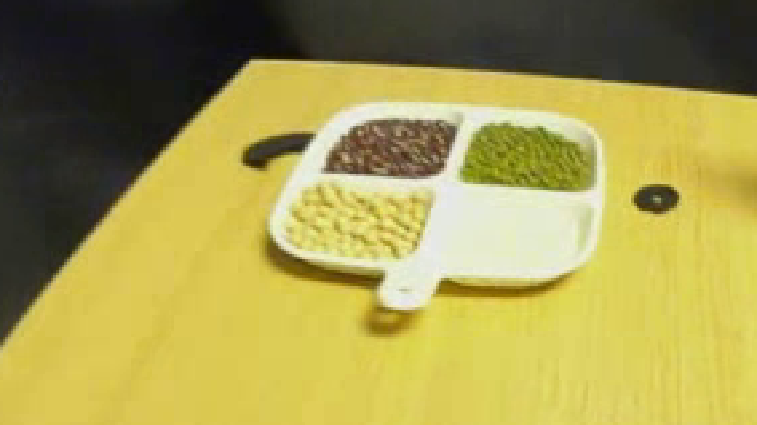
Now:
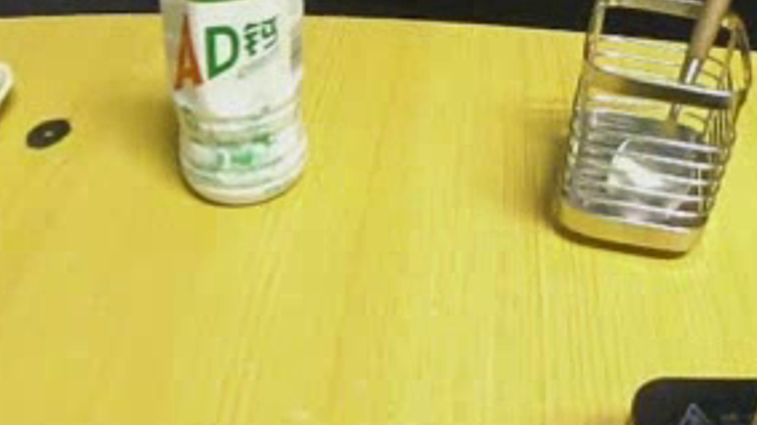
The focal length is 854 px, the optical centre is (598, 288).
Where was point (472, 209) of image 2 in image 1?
out of view
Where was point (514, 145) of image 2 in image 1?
out of view
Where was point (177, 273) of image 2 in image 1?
out of view
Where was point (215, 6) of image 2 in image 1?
out of view
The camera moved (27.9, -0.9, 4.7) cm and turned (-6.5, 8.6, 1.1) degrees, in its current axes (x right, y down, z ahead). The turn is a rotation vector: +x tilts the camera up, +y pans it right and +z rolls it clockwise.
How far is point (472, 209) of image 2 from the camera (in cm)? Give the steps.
In image 1: out of view, so can't triangulate
Depth by eye ≈ 42.7 cm
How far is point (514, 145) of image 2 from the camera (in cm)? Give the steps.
In image 1: out of view, so can't triangulate
Depth by eye ≈ 47.9 cm
